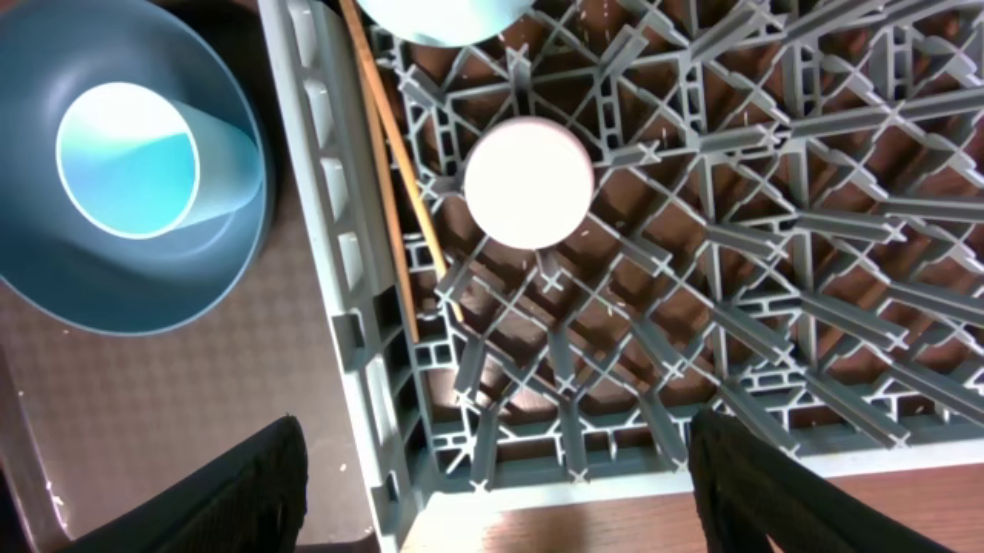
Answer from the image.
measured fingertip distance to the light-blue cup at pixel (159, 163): 12.2 inches.
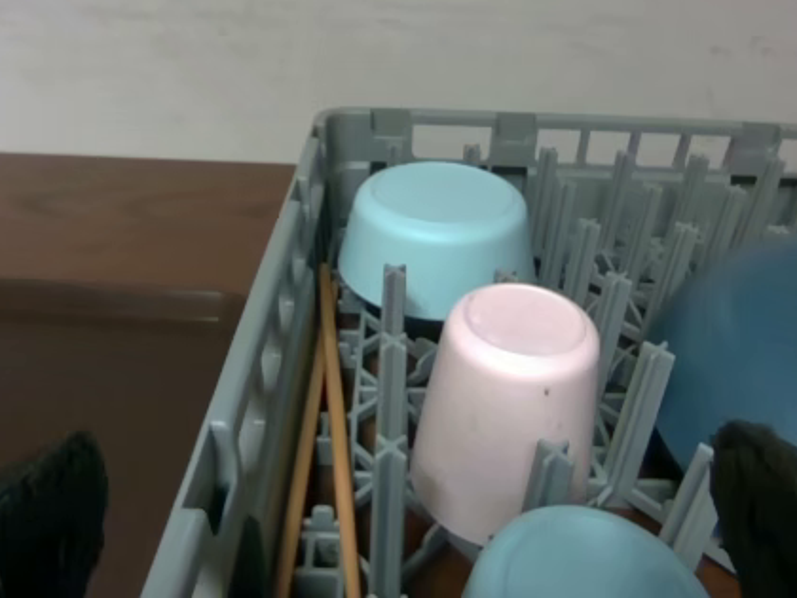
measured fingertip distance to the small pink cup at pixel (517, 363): 4.8 inches.
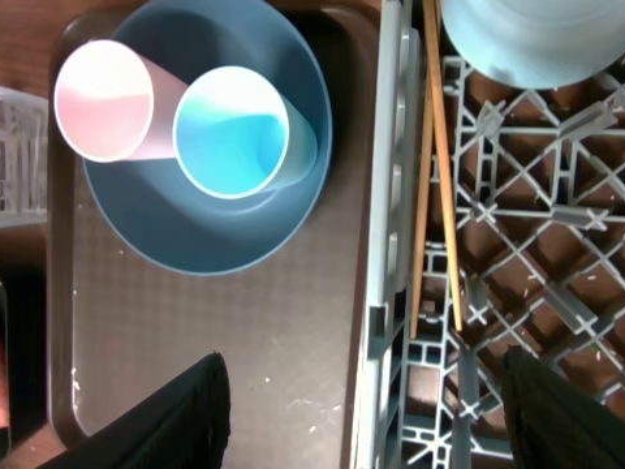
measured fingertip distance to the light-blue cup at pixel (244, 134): 10.2 inches.
